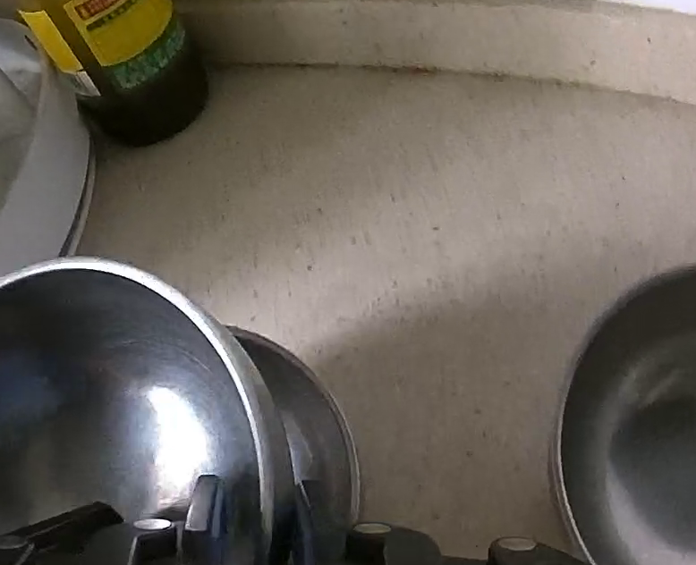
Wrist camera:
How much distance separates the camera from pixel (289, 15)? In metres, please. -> 0.318 metres or so.
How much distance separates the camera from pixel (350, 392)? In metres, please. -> 0.238 metres or so.
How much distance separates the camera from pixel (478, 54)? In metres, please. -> 0.307 metres or so.
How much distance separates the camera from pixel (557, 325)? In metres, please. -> 0.238 metres or so.
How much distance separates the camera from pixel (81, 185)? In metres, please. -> 0.299 metres or so.
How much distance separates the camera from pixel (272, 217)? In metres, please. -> 0.289 metres or so.
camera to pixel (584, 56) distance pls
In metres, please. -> 0.288 metres.
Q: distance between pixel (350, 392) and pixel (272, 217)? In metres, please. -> ~0.091 metres
